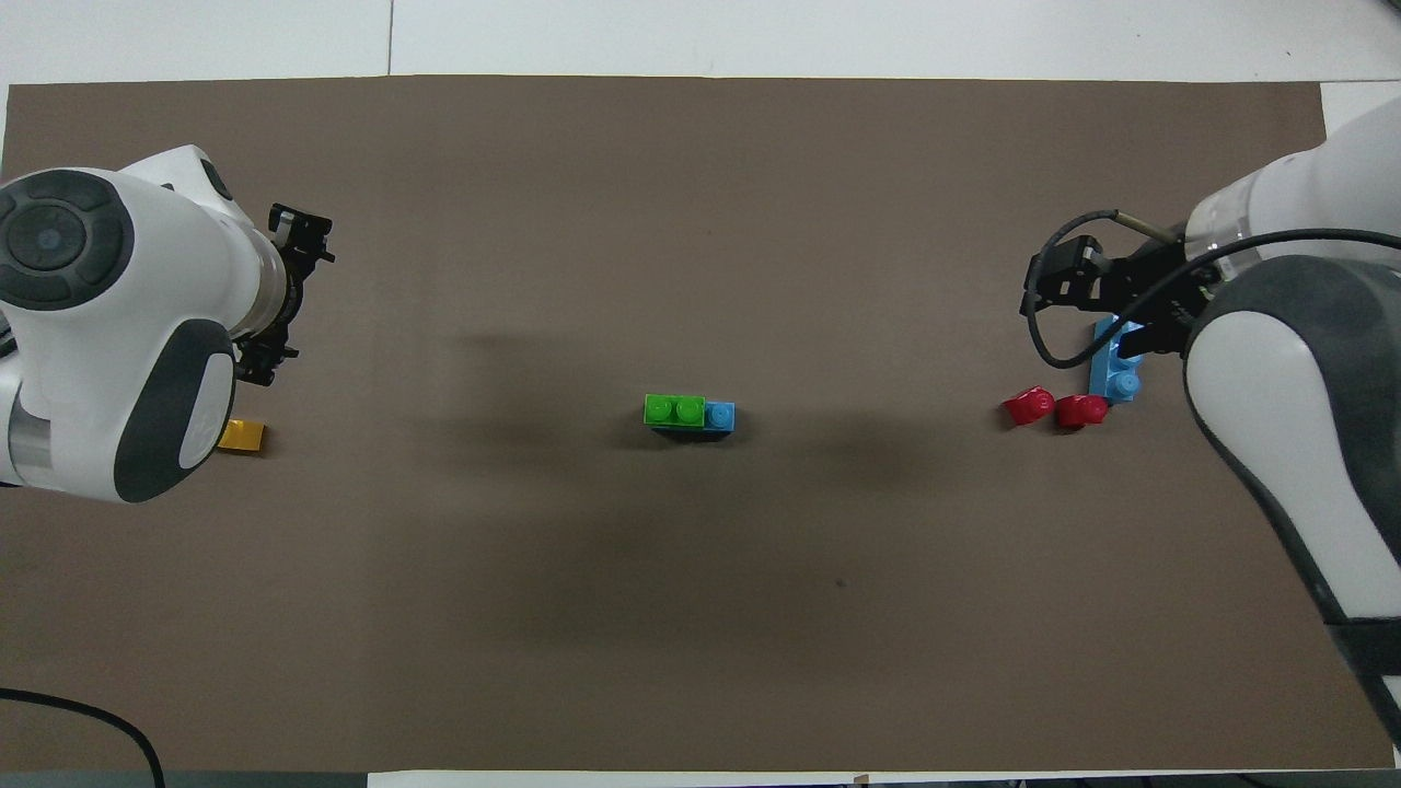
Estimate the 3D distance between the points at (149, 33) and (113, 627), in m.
0.707
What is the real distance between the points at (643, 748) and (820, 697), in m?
0.200
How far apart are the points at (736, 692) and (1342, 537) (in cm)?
61.8
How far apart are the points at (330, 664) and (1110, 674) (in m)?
0.849
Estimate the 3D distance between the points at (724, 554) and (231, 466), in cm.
56.3
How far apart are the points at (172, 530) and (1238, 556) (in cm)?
119.4
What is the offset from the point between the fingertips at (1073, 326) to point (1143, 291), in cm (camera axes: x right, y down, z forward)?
-1.7, -1.2, -12.7
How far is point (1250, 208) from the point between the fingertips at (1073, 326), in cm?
21.9
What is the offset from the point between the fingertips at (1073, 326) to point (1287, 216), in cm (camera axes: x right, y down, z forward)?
-0.3, -3.7, -23.2
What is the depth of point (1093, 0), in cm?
91.6
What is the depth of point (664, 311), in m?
0.871
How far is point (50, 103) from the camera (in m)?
0.914
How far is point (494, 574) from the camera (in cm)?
83.8
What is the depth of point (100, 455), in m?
0.382
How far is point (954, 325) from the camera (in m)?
0.871
